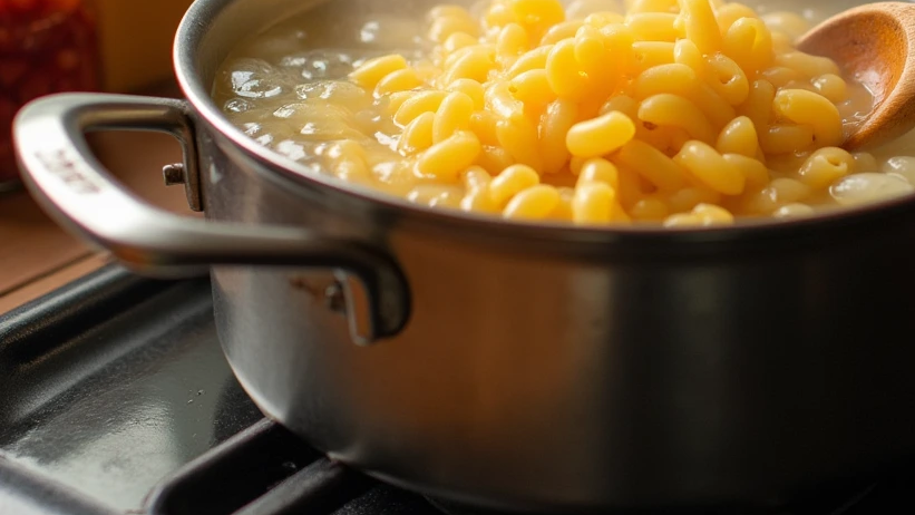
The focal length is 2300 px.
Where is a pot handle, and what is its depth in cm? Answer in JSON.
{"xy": [167, 232], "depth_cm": 46.4}
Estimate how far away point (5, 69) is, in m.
0.667
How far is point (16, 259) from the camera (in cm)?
64.1
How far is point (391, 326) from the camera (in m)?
0.485
